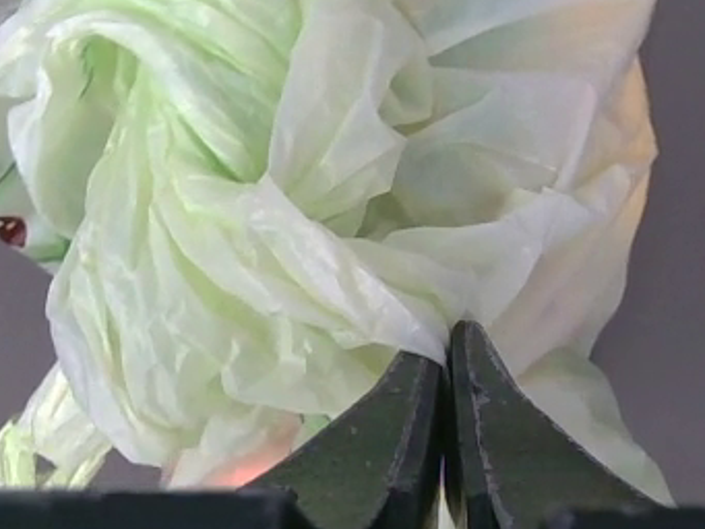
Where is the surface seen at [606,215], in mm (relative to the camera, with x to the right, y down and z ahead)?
(57, -11, 177)

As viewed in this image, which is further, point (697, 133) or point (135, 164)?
point (697, 133)

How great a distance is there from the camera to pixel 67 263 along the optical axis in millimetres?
172

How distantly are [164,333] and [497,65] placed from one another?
8.8cm

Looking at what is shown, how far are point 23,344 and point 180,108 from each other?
19.9 cm

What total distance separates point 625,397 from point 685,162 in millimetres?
88

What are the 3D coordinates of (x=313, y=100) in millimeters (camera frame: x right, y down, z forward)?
(-7, -29, 146)

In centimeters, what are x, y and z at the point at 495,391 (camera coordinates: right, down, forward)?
(1.9, 1.7, 10.6)

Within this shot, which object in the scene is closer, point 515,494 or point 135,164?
point 515,494

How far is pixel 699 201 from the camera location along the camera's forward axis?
27.7 centimetres

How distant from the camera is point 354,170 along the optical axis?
14.6 cm

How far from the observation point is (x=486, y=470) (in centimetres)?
8.2

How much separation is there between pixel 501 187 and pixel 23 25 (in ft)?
0.33

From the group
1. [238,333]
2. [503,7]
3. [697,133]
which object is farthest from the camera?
[697,133]

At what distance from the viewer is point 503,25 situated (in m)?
0.17

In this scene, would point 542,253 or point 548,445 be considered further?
point 542,253

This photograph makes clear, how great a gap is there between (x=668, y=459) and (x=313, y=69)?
21.5 cm

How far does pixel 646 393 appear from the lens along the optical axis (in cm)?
28.6

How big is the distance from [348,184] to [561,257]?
5.1cm

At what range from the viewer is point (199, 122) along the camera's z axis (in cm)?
15.1

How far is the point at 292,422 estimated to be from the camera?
0.16 m

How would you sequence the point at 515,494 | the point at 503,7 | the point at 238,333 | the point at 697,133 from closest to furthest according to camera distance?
the point at 515,494 < the point at 238,333 < the point at 503,7 < the point at 697,133

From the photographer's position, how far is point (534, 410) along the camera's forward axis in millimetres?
99
